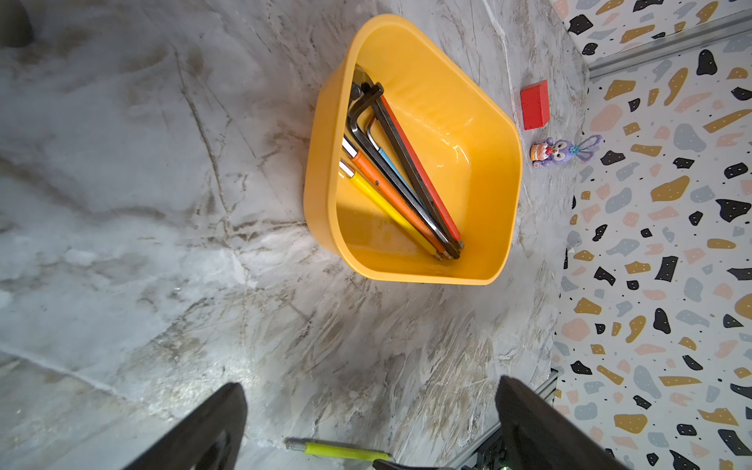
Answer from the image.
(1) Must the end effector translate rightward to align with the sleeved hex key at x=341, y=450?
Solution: No
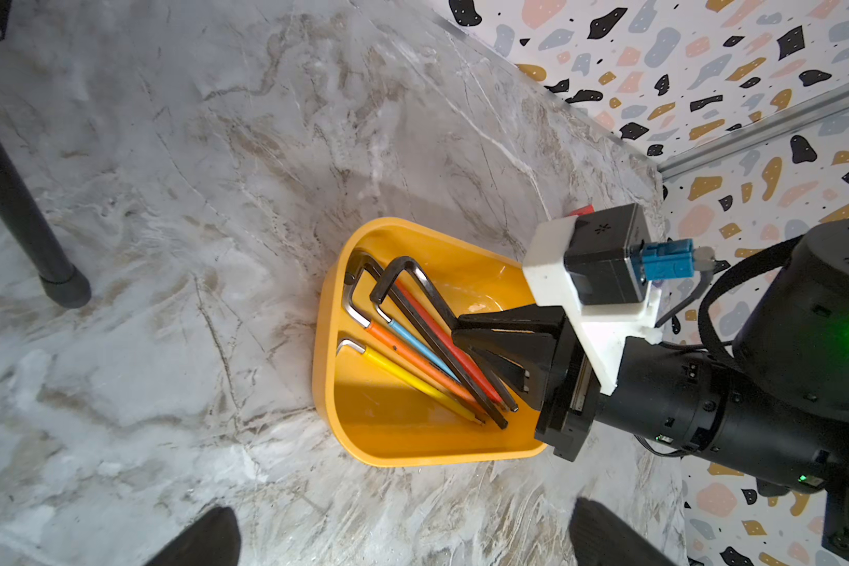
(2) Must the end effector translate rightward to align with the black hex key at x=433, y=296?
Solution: Yes
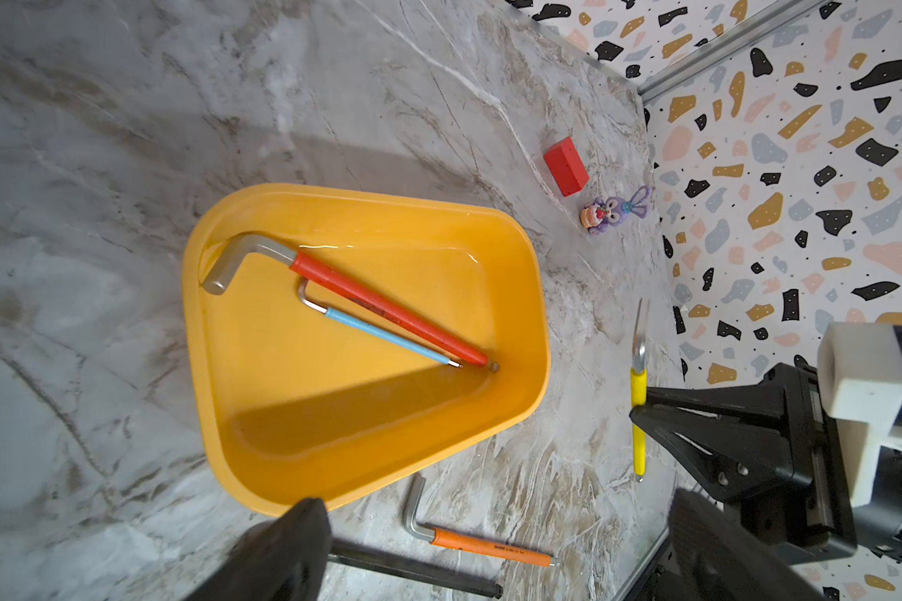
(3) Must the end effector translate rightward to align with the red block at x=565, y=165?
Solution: Yes
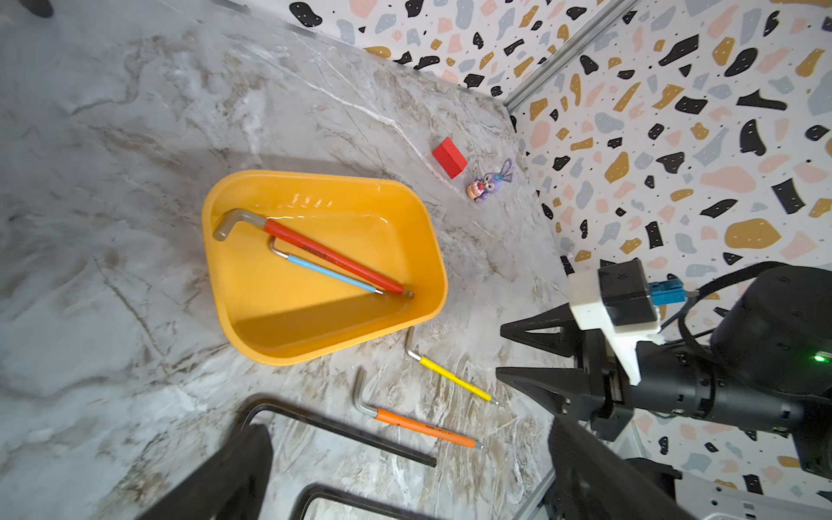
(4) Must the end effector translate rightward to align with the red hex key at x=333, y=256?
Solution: No
